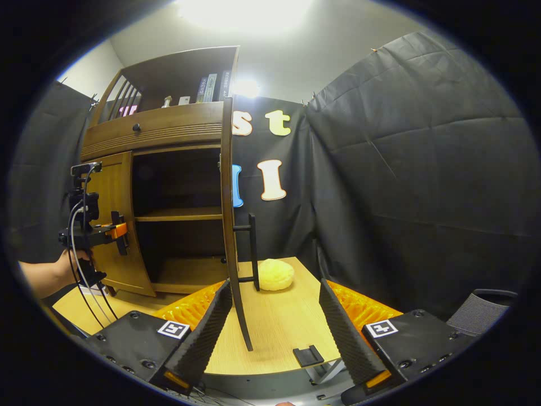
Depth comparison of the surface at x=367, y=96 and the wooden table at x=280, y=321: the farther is the surface at x=367, y=96.
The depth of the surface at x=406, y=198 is 0.513 m.
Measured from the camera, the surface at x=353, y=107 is 0.730 m away.
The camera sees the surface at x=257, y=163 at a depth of 1.247 m.
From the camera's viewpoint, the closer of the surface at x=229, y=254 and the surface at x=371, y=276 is the surface at x=229, y=254.
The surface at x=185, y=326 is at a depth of 0.064 m.
